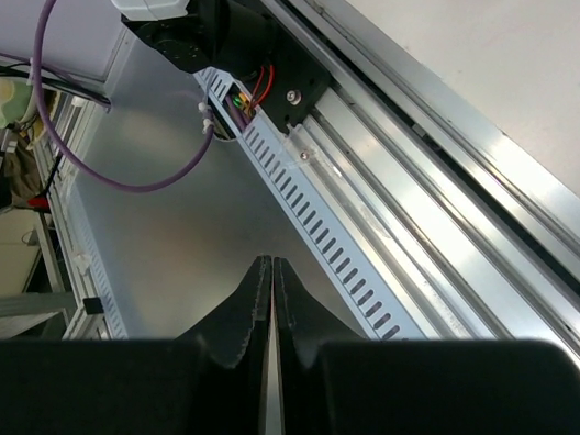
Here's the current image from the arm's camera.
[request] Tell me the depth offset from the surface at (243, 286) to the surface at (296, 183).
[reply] ~28.7 cm
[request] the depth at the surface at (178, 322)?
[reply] ~51.9 cm
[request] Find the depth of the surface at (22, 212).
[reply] ~270.6 cm
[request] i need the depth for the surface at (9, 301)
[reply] ~197.0 cm
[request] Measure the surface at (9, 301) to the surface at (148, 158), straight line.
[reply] ~184.8 cm
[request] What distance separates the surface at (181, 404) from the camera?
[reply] ~3.1 cm
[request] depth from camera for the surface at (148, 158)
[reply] ~58.5 cm
